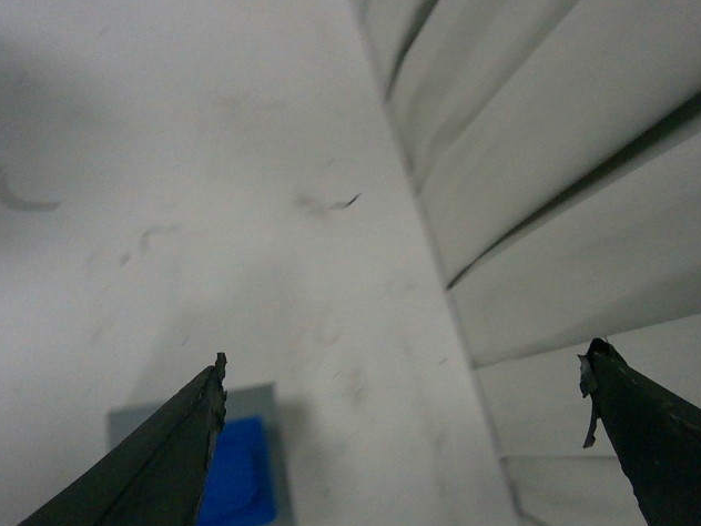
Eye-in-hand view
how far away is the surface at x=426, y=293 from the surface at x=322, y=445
7.2 in.

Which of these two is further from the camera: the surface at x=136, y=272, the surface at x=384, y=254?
The surface at x=384, y=254.

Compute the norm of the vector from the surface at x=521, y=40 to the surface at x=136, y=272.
12.6 in.

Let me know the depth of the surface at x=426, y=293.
17.6 in.

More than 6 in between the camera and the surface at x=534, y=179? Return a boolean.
True

